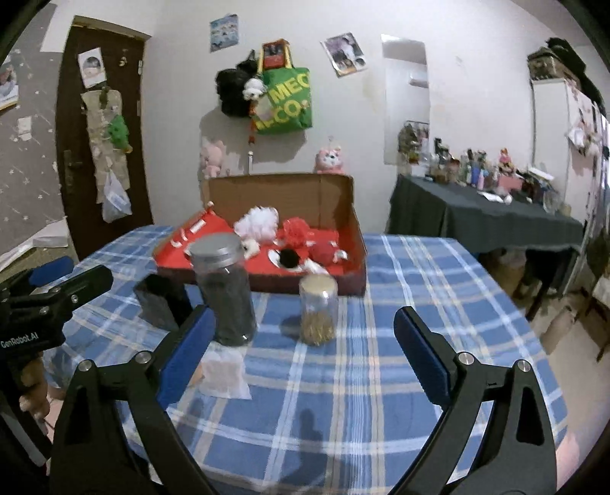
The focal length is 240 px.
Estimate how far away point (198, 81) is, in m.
1.194
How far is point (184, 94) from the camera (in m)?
1.237
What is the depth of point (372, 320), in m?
0.293
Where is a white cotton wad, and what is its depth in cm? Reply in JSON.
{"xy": [259, 224], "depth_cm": 47.0}
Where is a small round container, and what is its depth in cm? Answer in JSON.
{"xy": [318, 291], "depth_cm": 23.4}
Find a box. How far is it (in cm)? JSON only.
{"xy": [318, 198], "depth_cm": 54.4}
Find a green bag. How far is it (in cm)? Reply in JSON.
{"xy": [286, 102], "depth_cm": 105.8}
